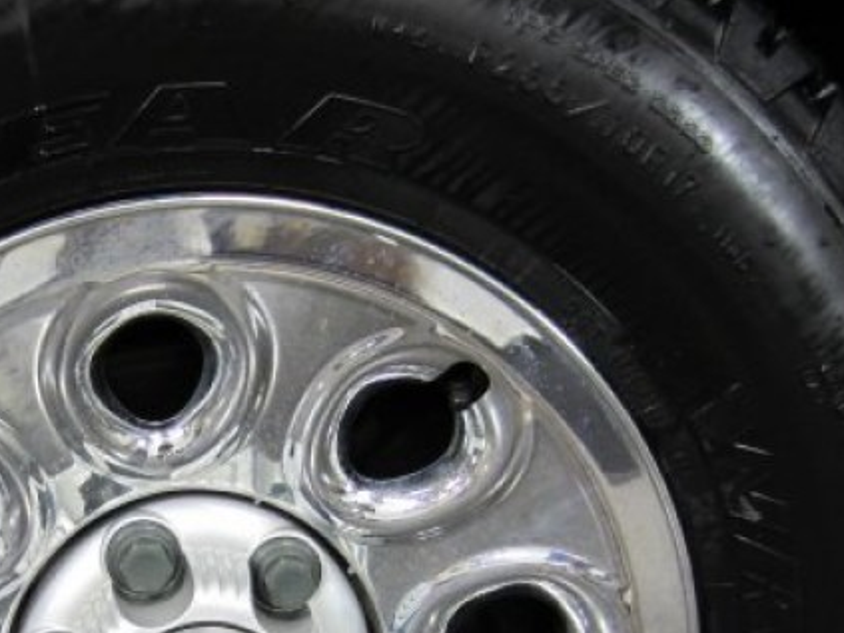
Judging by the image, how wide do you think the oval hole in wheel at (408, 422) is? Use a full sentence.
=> The oval hole in wheel at (408, 422) has a width of 5 cm.
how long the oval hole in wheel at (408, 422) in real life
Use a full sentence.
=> The overall length of the oval hole in wheel at (408, 422) works out to 8 cm.
